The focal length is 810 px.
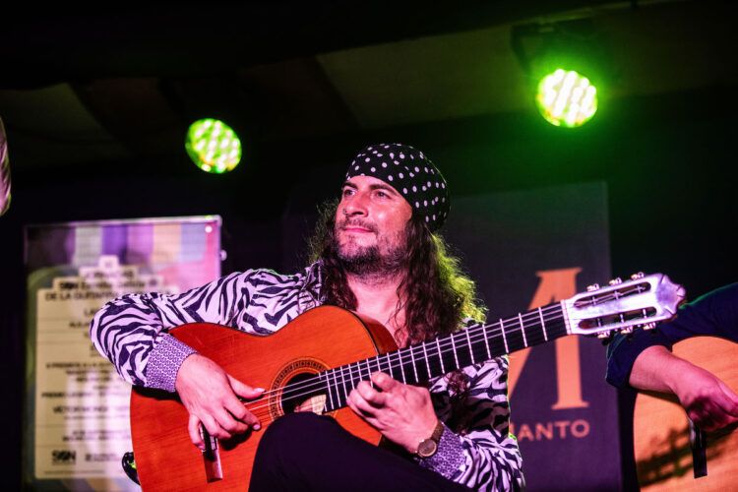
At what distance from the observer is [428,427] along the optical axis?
205cm

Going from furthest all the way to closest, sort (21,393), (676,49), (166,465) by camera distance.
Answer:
(21,393) → (676,49) → (166,465)

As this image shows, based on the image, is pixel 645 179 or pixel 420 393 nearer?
pixel 420 393

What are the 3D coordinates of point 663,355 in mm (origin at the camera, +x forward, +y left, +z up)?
(2615, -955, -356)

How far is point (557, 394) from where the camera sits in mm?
4305

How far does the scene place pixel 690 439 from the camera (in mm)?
2543

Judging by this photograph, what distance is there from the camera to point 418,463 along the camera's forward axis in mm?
2115

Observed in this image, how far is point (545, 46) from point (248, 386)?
229 centimetres

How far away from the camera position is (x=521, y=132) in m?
4.75

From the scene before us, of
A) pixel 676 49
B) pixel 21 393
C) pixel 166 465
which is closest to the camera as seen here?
pixel 166 465

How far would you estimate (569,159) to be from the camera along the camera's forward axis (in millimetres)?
4590

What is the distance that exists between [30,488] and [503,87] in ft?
12.0

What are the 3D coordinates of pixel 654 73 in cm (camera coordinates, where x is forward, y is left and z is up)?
(430, -153, 92)

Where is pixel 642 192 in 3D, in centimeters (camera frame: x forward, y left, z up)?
(441, -149, 29)

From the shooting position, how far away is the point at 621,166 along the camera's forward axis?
14.7ft

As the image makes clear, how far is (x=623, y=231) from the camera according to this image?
173 inches

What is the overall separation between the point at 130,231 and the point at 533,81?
2.64m

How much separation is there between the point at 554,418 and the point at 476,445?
220cm

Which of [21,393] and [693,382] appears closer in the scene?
[693,382]

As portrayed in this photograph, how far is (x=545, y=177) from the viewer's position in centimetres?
460

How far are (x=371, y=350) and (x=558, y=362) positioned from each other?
2.31 metres

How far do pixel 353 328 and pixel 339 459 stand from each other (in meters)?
0.58

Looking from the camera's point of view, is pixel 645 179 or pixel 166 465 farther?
pixel 645 179
